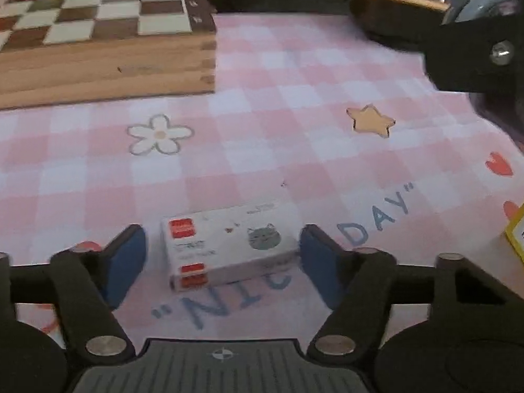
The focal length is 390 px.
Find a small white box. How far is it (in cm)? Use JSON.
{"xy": [232, 251], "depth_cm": 15.4}
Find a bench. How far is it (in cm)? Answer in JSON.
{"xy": [26, 169], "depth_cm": 20.3}
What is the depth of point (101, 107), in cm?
24.8
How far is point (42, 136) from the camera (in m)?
0.22
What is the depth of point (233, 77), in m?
0.28
